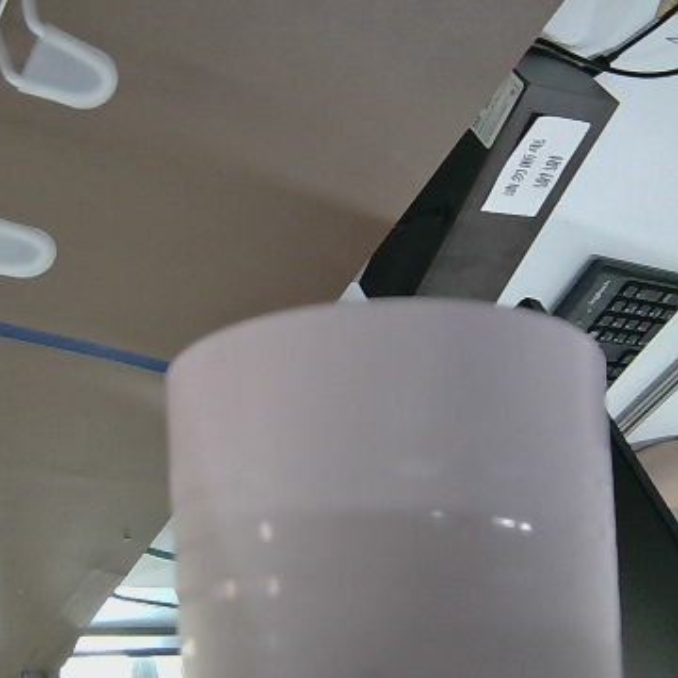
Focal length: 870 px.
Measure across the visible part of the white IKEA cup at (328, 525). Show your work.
Actual size ≈ 7.0 cm
Opposite edges: (175, 532), (612, 514)
Size in the image = √((612 − 175)² + (532 − 514)²) = 437 px
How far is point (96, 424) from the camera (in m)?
0.57
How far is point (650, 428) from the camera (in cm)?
105.7
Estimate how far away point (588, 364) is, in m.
0.14
